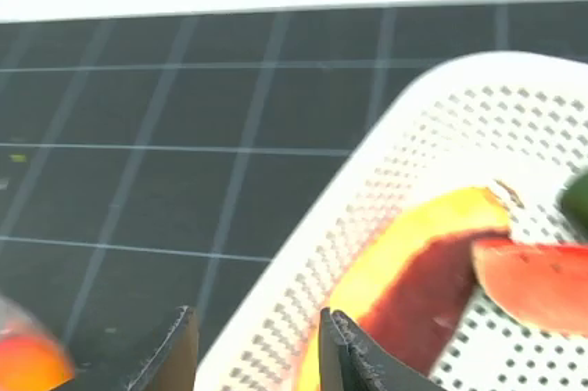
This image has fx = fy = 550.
Side offset from my fingertips to the white basket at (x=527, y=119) in centimetres? Answer in JSON. Positive means right.
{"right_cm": 18.6}
would 40 cm of forward travel leave the gripper short of the white basket
Answer in JSON.
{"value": false}
